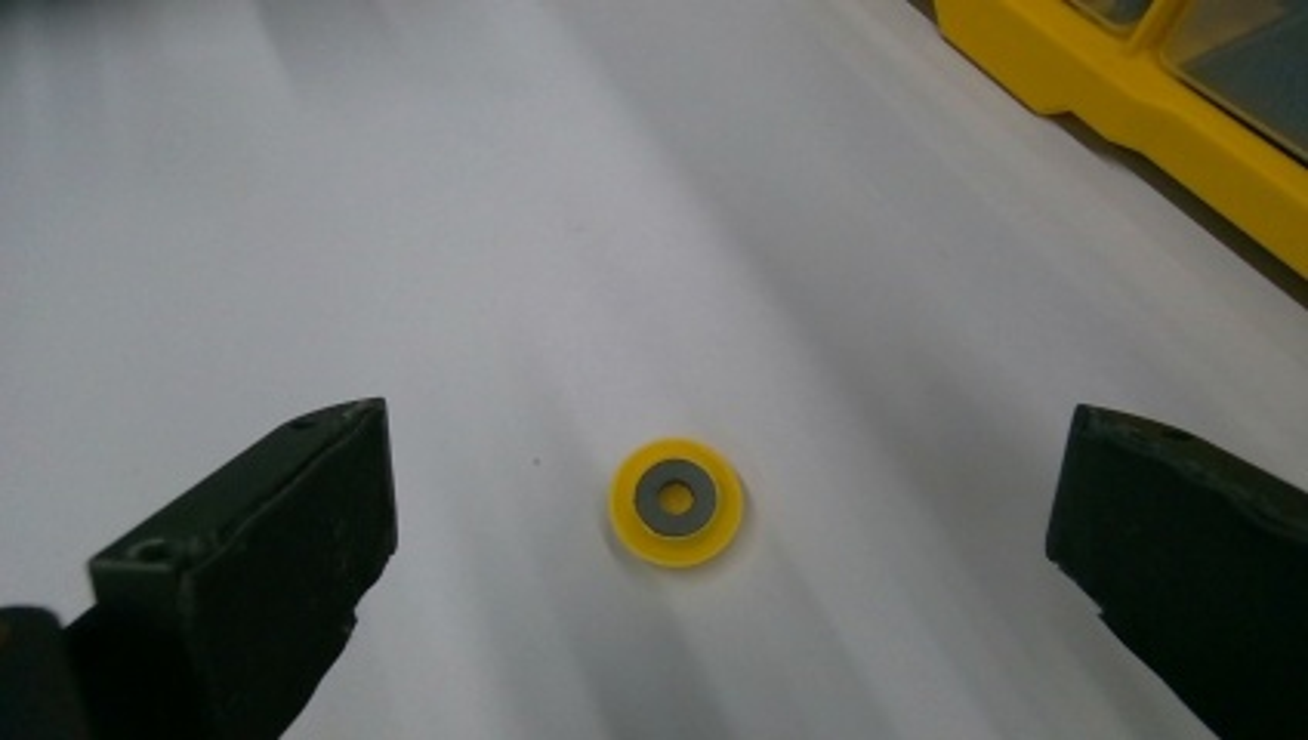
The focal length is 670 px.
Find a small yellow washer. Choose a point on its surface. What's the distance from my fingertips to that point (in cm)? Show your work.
Where the fingertips would meet: pixel (706, 408), depth ≈ 11.2 cm
Small yellow washer: pixel (674, 497), depth ≈ 15.3 cm
Ahead = object depth - fingertip depth = 15.3 - 11.2 = 4.1 cm
Right of the fingertips ≈ -0.4 cm
Down from the fingertips ≈ 2.3 cm
Distance = √(ahead² + right² + down²) = √(4.1² + (-0.4)² + 2.3²) = 4.7 cm
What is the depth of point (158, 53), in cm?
24.8
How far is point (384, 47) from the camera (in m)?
0.24
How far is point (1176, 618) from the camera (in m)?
0.07
